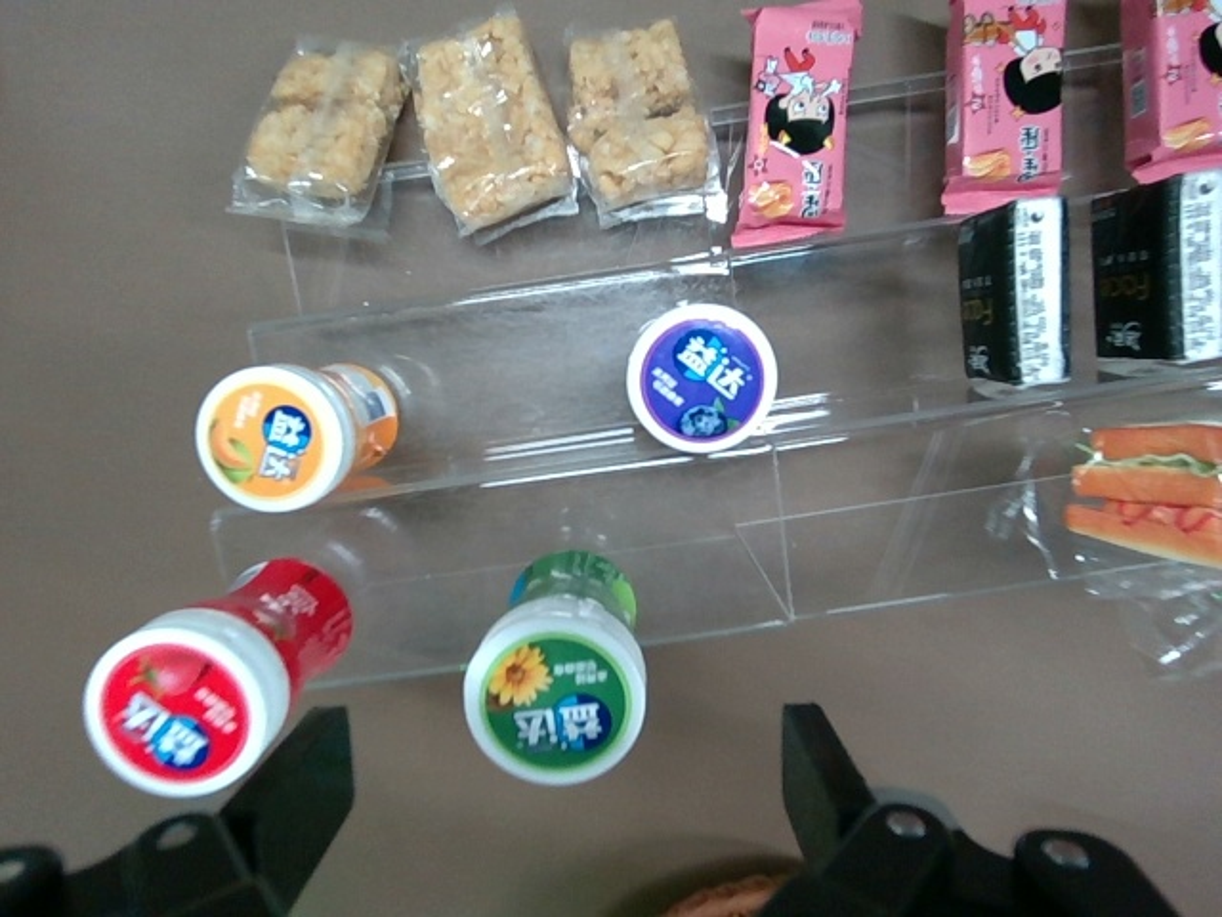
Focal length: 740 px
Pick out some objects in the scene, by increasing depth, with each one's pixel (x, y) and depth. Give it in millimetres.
sandwich: [1158, 488]; 261 mm
orange gum bottle: [272, 438]; 271 mm
black snack box: [1012, 258]; 290 mm
black snack box: [1156, 247]; 294 mm
pink snack packet: [1171, 48]; 350 mm
pink snack packet: [802, 56]; 351 mm
pink snack packet: [1005, 134]; 355 mm

